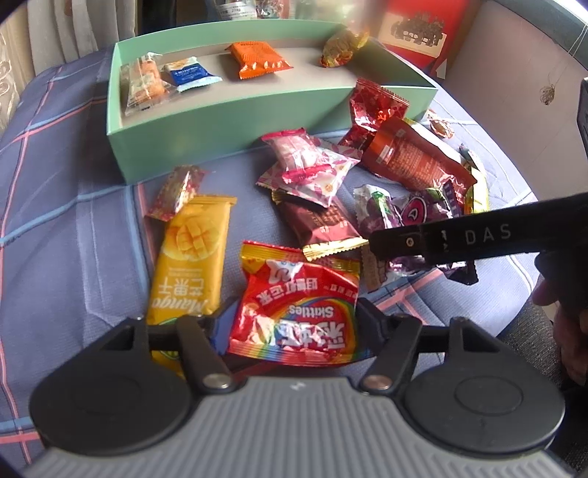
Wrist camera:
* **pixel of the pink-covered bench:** Not visible.
* **the mint-green box at (228,121) z-depth:** 199 millimeters.
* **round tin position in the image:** Not in view.
* **farther item, the gold-red packet at (341,48) vs pixel (147,93):** The gold-red packet at (341,48).
* **real distance pixel (120,384) to pixel (133,238):** 147 millimeters.
* **pixel (276,57) observed depth:** 300 millimeters.
